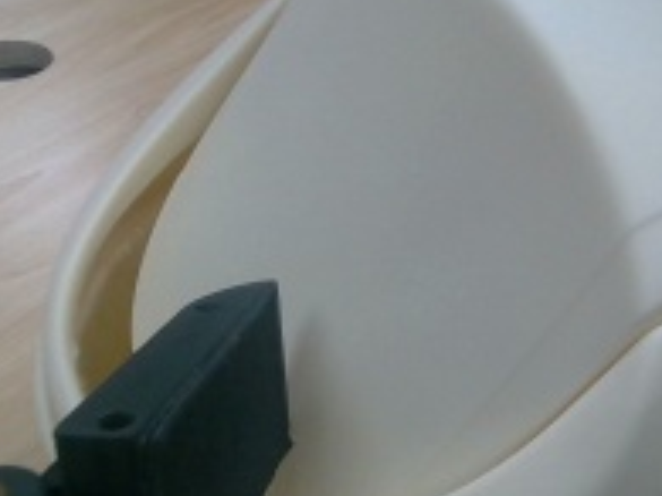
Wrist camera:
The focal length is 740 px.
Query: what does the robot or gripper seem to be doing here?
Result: reaching toward a pale, curved object
Query: Depth reading at point (x=185, y=134)? A rough figure will do.
Result: 6 inches.
Query: The spot at (x=487, y=181) is how far from the camera? A rough figure will do.
Result: 4 inches.
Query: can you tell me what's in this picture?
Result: a dark gripper finger is in front of a big, smooth off-white object with curved edges, resting on a light wood-look surface that has a dark round spot at the top left.
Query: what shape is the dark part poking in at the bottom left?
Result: it's a chunky, boxy wedge with flat sides and a slightly curved top edge.
